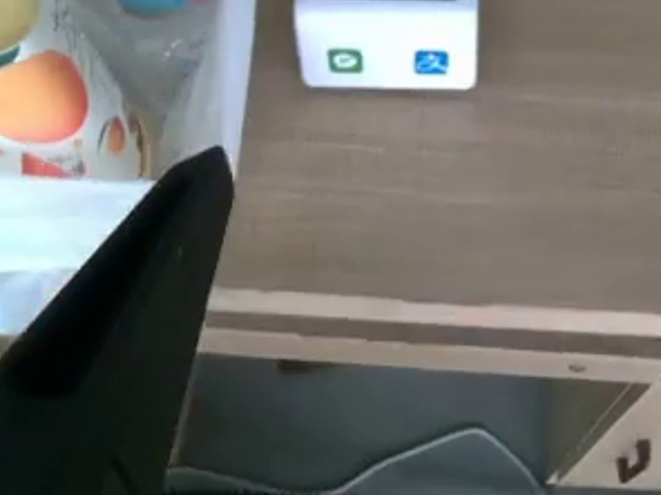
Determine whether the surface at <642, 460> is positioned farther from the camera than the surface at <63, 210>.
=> Yep
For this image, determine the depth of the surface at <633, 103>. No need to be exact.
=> The surface at <633, 103> sits about 41 cm away.
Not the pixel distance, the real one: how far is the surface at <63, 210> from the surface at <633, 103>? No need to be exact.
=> It's about 31 cm.
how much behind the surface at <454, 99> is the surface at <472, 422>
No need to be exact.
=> Roughly 62 cm farther from the camera.
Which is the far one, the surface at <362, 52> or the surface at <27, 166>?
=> That would be the surface at <362, 52>.
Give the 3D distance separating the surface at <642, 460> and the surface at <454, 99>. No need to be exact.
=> Approximately 44 cm.
